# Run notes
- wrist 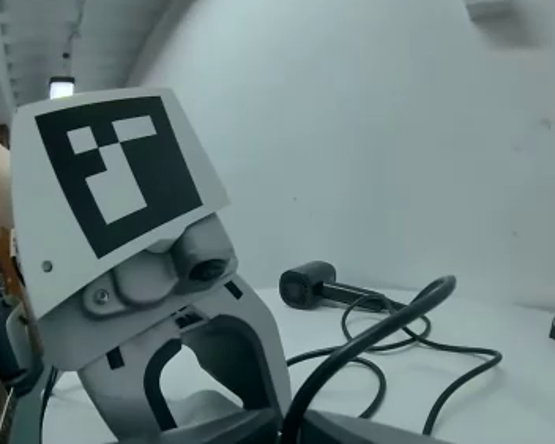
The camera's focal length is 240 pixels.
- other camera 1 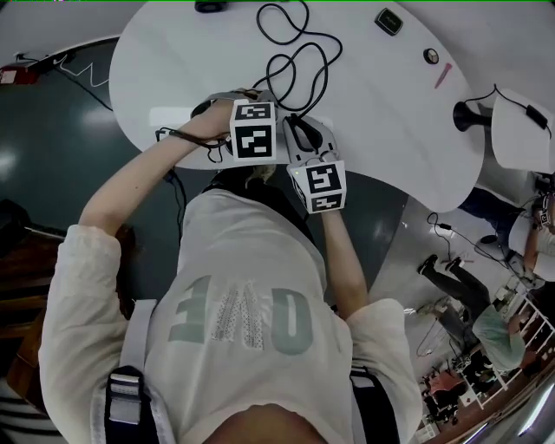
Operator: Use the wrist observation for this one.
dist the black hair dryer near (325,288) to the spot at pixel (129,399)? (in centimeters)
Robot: 34.4cm
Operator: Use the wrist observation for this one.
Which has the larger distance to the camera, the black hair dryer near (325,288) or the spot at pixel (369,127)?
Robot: the spot at pixel (369,127)
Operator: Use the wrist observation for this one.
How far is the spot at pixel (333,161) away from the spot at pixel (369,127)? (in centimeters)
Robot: 11.3cm
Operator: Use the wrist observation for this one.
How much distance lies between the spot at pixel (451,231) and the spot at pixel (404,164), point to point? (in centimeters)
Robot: 15.6cm
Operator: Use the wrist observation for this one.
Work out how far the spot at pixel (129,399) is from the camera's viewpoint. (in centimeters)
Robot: 8.7cm
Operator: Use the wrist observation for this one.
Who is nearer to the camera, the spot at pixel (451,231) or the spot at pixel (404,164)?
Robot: the spot at pixel (451,231)
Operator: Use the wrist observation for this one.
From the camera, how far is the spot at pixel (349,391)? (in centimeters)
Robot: 17.0cm
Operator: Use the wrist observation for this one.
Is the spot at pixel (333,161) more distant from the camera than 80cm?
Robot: nope
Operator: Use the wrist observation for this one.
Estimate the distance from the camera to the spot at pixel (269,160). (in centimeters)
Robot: 71.9cm
